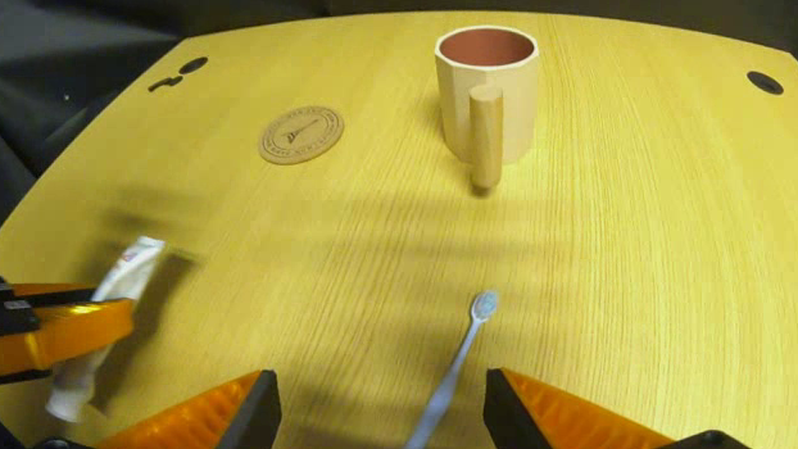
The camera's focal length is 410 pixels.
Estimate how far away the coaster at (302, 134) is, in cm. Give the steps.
Actual size ≈ 9.1 cm
Opposite edges: (259, 148), (343, 120)
Size in pixels = √((343 - 259)² + (148 - 120)²) = 89 px
Depth = focal length × actual size / size in pixels = 410 × 9.1 / 89 = 41.9 cm
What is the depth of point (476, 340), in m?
0.23
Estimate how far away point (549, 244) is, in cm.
26.2
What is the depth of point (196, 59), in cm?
62.6
